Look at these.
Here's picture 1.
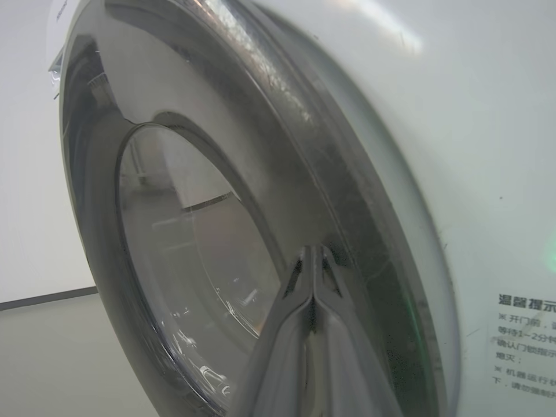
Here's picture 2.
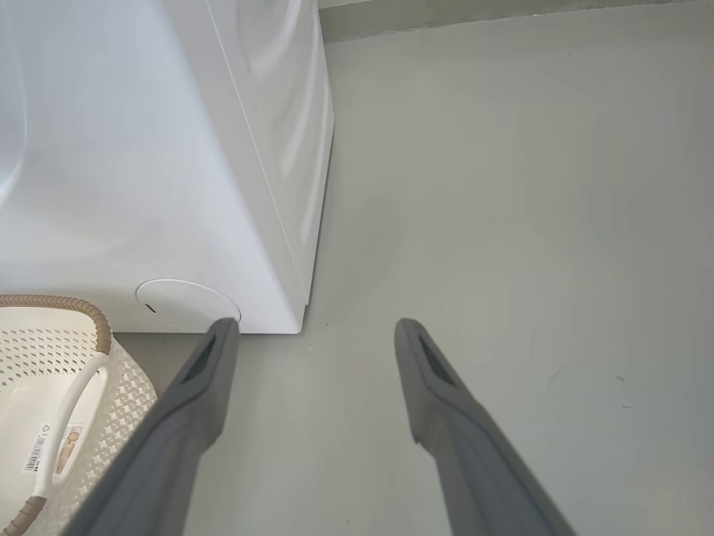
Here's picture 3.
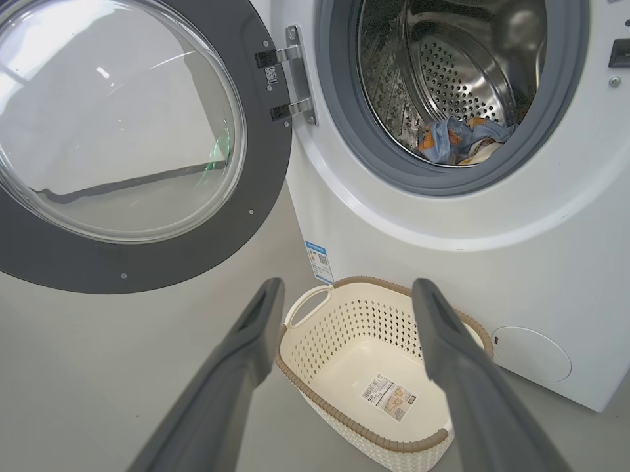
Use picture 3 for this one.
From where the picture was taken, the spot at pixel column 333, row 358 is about 22.7 inches away.
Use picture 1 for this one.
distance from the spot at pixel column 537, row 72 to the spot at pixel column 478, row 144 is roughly 1.0 inches
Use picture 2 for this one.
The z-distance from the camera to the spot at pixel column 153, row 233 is 11.3 inches.
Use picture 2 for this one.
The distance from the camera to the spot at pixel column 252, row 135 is 10.6 inches.
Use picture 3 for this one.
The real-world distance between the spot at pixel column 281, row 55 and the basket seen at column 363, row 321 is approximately 18.0 inches.
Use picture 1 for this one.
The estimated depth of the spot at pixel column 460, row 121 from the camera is 3.5 inches.
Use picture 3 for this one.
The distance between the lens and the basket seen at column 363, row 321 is 23.3 inches.
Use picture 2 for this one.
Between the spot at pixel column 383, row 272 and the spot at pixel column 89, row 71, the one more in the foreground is the spot at pixel column 89, row 71.
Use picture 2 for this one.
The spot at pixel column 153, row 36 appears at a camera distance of 6.6 inches.
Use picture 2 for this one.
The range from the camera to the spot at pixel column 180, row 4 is 6.9 inches.
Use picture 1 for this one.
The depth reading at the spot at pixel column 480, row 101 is 3.3 inches.
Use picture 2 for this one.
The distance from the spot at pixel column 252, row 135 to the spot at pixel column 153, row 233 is 4.3 inches.
